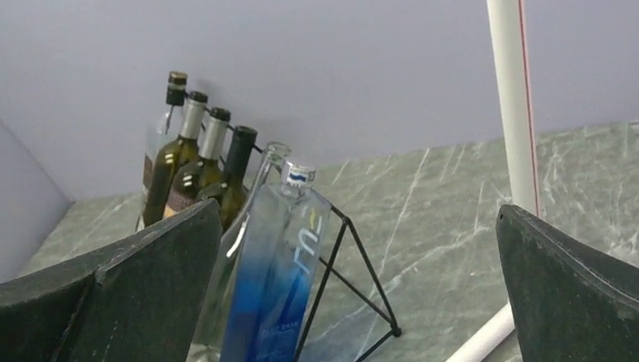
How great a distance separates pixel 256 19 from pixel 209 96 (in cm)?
18.2

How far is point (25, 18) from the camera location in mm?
821

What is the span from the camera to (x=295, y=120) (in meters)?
0.849

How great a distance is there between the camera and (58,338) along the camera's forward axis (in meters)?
0.080

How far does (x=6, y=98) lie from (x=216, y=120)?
1.769 ft

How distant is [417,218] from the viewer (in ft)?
2.342

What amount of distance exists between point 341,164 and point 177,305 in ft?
2.480

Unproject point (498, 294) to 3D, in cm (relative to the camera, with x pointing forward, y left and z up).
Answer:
(57.6, -22.3, -14.1)

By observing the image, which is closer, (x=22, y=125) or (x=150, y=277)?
(x=150, y=277)

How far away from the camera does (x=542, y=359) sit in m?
0.106

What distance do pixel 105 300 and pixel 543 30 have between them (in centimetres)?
70.3

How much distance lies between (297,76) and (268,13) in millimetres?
111

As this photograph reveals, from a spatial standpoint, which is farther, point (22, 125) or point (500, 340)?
point (22, 125)

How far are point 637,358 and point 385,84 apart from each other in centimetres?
72.1

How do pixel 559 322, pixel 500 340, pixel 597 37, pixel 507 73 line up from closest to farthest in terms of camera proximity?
1. pixel 559 322
2. pixel 507 73
3. pixel 500 340
4. pixel 597 37

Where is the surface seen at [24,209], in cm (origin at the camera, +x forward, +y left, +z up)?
(102.9, 58.9, -5.5)

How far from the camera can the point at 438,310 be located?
23.33 inches

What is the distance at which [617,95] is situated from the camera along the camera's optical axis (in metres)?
0.685

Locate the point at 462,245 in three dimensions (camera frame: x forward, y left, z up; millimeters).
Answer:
(649, -199, -90)

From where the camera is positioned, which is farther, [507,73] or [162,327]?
[507,73]

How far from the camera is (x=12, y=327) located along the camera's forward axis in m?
0.070

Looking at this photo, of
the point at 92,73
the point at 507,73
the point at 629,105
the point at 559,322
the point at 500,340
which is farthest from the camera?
the point at 92,73

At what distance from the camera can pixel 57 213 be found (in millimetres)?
1100
